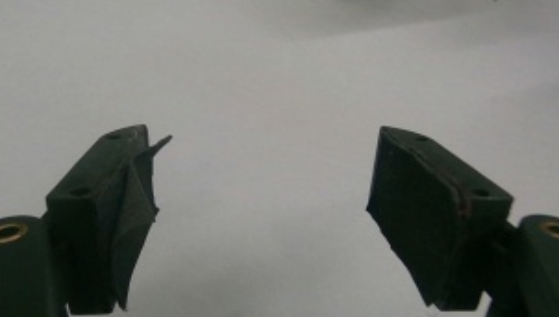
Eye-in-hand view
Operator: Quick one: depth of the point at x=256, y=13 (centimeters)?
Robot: 27.1 cm
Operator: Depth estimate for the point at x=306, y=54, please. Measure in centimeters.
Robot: 24.9 cm
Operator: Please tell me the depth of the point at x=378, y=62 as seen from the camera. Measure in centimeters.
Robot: 25.7 cm
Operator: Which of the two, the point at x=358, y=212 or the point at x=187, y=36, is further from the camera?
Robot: the point at x=187, y=36
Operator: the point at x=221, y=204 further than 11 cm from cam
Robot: yes
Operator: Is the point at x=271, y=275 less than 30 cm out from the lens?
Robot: yes
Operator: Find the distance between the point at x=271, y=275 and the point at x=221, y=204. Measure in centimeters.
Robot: 3.6 cm
